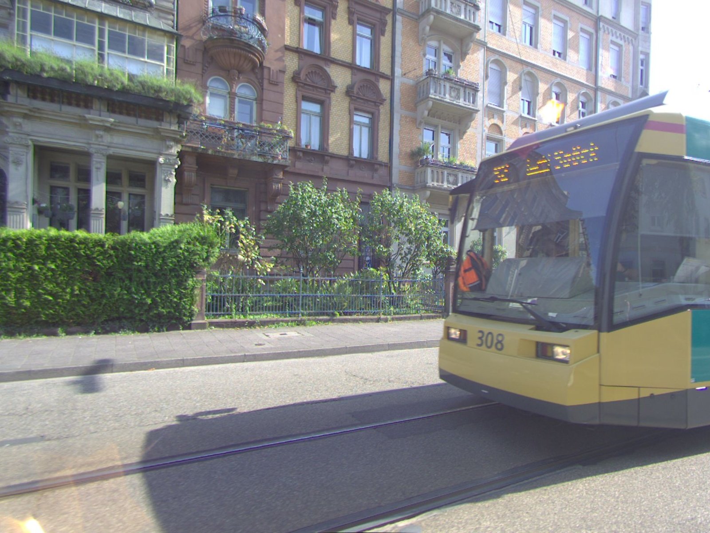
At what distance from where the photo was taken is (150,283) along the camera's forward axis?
9268mm

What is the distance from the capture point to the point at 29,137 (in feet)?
38.2

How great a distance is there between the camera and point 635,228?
5.19 m

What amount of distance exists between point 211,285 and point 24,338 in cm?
355

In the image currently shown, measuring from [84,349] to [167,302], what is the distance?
218cm

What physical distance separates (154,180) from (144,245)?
4.69m

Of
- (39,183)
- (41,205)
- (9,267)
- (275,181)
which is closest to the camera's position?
(9,267)

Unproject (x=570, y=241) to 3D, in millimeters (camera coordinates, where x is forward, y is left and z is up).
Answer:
(5733, -2868, 315)

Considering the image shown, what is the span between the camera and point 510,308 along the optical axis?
200 inches

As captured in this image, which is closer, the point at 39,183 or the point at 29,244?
the point at 29,244

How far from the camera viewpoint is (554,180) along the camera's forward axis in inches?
197

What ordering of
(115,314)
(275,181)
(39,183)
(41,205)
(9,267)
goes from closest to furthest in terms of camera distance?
1. (9,267)
2. (115,314)
3. (41,205)
4. (39,183)
5. (275,181)

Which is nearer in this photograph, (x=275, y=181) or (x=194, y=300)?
(x=194, y=300)

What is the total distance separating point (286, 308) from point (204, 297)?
77.6 inches

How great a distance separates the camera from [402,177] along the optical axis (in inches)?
774

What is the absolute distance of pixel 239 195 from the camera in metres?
16.9

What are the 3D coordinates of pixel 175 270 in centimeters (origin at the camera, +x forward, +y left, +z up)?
(946, 384, -8)

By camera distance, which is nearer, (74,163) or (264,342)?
(264,342)

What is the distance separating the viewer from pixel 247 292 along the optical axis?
10.4m

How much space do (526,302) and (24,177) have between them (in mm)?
12821

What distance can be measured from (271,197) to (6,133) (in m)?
7.79

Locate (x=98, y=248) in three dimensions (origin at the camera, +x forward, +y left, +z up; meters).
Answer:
(8.82, 5.10, 0.35)

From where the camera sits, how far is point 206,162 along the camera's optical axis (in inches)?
619
